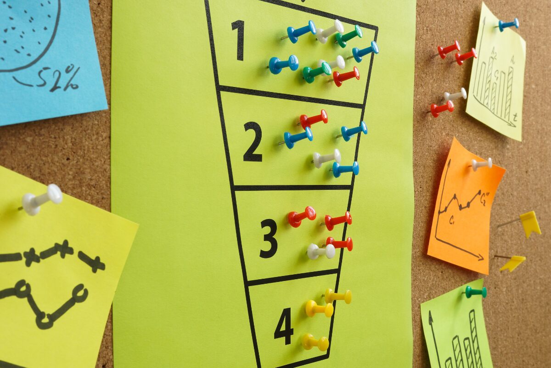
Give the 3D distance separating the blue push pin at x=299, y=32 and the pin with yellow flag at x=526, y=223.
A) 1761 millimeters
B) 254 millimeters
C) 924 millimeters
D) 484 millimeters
B

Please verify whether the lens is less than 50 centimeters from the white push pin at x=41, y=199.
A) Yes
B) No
A

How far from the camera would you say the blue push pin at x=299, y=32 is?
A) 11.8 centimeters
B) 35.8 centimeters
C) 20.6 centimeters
B

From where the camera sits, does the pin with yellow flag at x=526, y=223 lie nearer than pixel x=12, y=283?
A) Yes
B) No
B

